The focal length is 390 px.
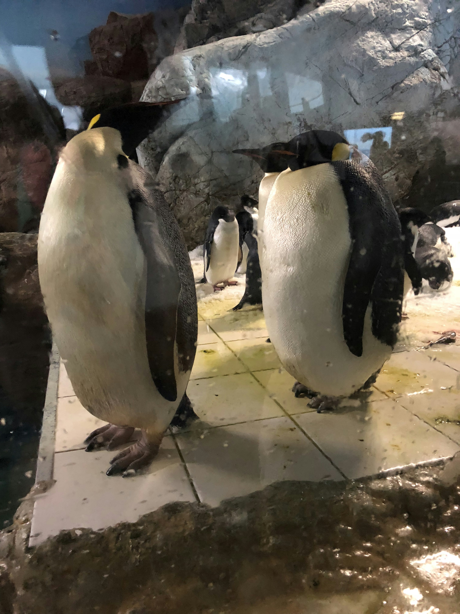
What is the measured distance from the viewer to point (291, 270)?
3.59ft

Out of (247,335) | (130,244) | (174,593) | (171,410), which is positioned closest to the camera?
(174,593)

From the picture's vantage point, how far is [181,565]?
69cm

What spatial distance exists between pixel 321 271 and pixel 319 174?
26cm

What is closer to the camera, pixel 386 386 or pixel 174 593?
pixel 174 593

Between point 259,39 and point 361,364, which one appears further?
point 361,364

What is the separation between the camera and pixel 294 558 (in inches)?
28.0

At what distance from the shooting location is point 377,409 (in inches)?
48.1

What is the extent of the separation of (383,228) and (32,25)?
34.7 inches

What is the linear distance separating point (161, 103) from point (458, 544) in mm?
1037

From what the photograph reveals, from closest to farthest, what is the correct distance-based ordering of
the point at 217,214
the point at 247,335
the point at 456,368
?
the point at 217,214, the point at 456,368, the point at 247,335

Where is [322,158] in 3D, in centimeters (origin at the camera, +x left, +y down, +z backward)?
(-25, -39, -104)

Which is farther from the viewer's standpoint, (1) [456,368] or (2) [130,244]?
(1) [456,368]

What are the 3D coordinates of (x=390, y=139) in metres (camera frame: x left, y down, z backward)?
(-0.43, -0.45, -1.05)

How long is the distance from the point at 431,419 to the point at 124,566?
36.1 inches

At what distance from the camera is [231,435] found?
3.57 feet

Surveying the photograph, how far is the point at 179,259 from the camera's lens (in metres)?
0.96

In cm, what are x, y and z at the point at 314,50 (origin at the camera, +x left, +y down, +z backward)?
(-22, -67, -102)

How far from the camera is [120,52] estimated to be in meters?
0.72

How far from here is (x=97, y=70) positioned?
2.26 feet

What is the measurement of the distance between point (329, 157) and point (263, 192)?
9.1 inches

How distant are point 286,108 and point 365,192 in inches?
11.7

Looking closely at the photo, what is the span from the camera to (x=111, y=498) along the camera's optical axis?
0.85 metres
